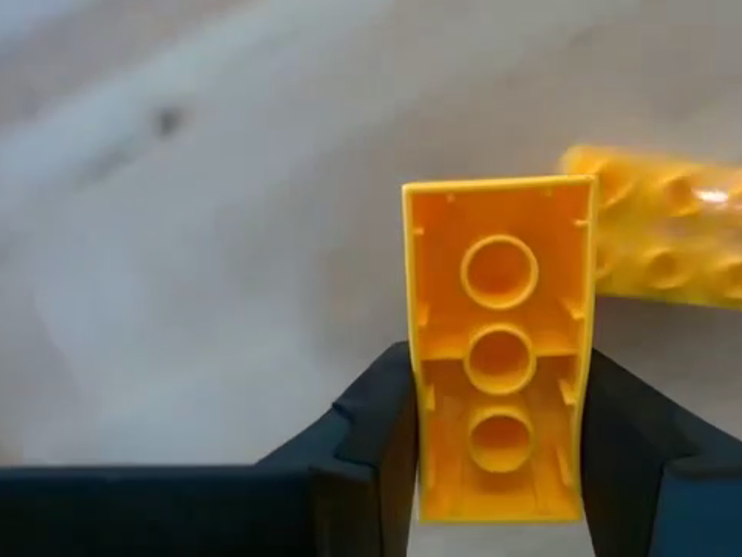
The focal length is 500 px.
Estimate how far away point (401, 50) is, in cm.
13.0
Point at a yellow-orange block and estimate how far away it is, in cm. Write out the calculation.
Location: (500, 232)
Edge pixels: (499, 180), (499, 520)
Size in the image = 520 - 180 = 340 px
Physical size ≈ 6.1 cm
Depth = focal length · physical size / size in the image = 500 · 6.1 / 340 = 9.0 cm
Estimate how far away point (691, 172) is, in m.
0.107
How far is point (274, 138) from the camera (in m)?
0.136
